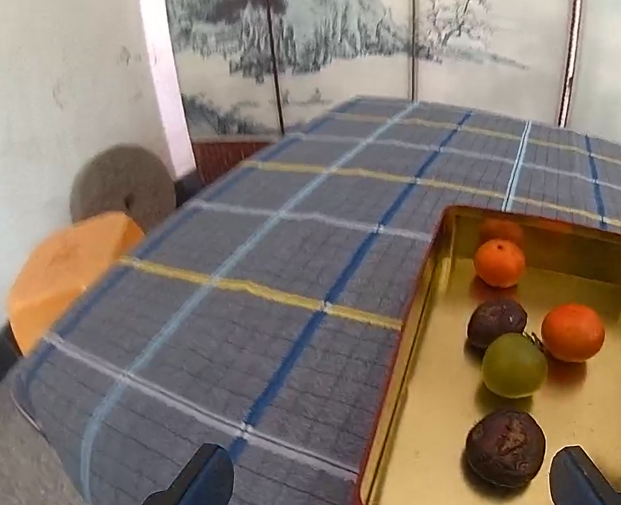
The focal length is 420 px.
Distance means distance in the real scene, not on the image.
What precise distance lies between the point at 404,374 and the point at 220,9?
5.044ft

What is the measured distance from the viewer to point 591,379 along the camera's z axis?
0.670ft

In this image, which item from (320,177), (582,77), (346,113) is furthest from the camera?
(582,77)

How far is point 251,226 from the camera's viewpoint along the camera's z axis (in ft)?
1.334

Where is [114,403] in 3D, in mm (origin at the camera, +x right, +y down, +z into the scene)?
(-137, 93, 247)

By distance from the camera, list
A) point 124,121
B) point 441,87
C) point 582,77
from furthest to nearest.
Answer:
point 124,121 → point 441,87 → point 582,77

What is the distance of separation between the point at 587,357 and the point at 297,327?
19.0 centimetres

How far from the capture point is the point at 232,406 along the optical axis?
9.21 inches

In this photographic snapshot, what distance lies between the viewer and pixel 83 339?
12.06 inches

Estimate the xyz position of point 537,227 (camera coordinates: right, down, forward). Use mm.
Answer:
(164, -23, 274)

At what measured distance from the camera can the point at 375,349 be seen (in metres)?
0.254

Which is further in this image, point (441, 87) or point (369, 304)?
point (441, 87)

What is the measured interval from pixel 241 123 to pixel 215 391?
1.501m

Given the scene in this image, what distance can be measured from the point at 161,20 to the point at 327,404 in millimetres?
1748

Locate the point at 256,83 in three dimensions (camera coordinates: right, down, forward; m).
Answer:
(-0.220, -0.634, 1.466)

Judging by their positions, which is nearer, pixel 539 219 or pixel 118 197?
pixel 539 219

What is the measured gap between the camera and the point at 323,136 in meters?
0.607

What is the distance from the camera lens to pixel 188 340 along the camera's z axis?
28.6 centimetres

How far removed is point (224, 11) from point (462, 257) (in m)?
1.441

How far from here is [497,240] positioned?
28.3 centimetres

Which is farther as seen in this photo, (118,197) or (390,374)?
(118,197)

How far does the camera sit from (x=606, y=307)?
0.249 metres

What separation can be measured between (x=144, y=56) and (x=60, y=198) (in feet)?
2.189
